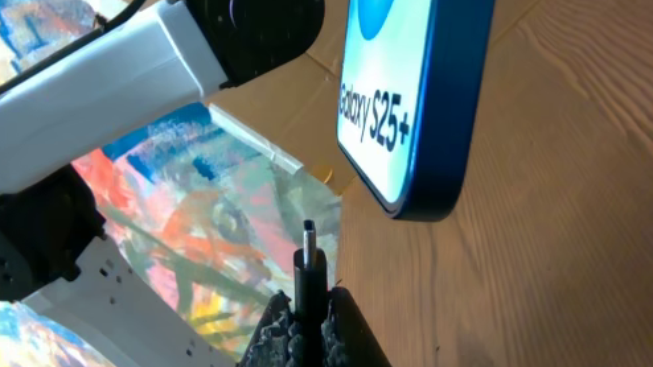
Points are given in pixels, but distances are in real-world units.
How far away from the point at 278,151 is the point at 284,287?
1.409 feet

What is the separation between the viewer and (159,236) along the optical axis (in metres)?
1.092

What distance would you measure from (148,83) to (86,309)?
0.626 feet

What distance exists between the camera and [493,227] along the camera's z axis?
1.575 feet

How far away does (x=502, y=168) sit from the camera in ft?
1.720

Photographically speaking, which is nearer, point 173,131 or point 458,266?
point 458,266

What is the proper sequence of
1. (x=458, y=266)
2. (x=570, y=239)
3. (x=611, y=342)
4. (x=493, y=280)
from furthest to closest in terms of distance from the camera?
(x=458, y=266) → (x=493, y=280) → (x=570, y=239) → (x=611, y=342)

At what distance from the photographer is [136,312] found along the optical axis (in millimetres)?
351

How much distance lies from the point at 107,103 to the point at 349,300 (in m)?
0.209

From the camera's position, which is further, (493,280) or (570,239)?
(493,280)

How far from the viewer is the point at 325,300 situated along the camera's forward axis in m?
0.088

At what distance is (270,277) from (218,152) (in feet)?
1.287

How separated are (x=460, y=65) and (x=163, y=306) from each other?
0.384 metres

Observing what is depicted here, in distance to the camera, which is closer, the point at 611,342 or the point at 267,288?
the point at 611,342

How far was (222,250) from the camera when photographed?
1101mm

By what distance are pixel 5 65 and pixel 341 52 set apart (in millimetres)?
697

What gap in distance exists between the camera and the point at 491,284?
0.438 m

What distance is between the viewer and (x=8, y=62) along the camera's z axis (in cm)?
83.1

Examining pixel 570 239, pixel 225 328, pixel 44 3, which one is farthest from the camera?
pixel 225 328

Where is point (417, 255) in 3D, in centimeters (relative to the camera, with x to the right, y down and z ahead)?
(11.7, 9.3, 57.1)

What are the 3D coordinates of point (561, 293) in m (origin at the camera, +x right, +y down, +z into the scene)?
(0.193, 0.091, 0.368)

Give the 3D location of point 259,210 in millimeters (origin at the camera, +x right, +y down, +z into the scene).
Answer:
(-159, 64, 1012)

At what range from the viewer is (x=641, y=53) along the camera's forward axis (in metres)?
0.442
